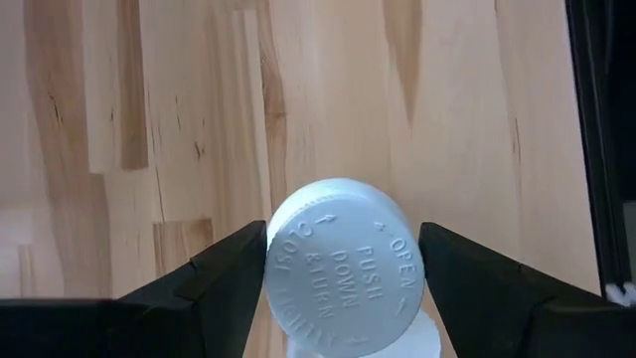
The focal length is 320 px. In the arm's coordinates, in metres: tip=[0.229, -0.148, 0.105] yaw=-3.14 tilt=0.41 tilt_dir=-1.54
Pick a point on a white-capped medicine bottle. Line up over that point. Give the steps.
White-capped medicine bottle: pixel (342, 268)
Going straight down, the gripper lands at: (350, 238)
Error right in the image: about -0.003 m
Error up in the image: about -0.007 m
Image right, in the arm's axes = (cos(yaw), sin(yaw)) = (cos(-3.14), sin(-3.14)) = (-1.000, -0.002)
Image up, in the arm's axes = (-sin(yaw), cos(yaw)) = (0.002, -1.000)
Move = error right * image right + error up * image up = -0.003 * (-1.000, -0.002) + (-0.007) * (0.002, -1.000) = (0.003, 0.007) m
Target = tip + move = (0.229, -0.148) + (0.003, 0.007) = (0.232, -0.141) m
Length of the move = sqrt(0.003^2 + 0.007^2) = 0.008 m
Lined up to begin with (within 0.02 m)? 0.008 < 0.02, so yes
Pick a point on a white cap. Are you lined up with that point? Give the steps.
White cap: pixel (297, 239)
Going straight down, the gripper lands at: (350, 238)
Error right in the image: about -0.016 m
Error up in the image: about 0.002 m
Image right, in the arm's axes = (cos(yaw), sin(yaw)) = (cos(-3.14), sin(-3.14)) = (-1.000, -0.002)
Image up, in the arm's axes = (-sin(yaw), cos(yaw)) = (0.002, -1.000)
Move = error right * image right + error up * image up = -0.016 * (-1.000, -0.002) + 0.002 * (0.002, -1.000) = (0.016, -0.002) m
Target = tip + move = (0.229, -0.148) + (0.016, -0.002) = (0.245, -0.150) m
Length of the move = sqrt(0.016^2 + (-0.002)^2) = 0.016 m
Lined up (within 0.02 m)? 0.016 < 0.02, so yes
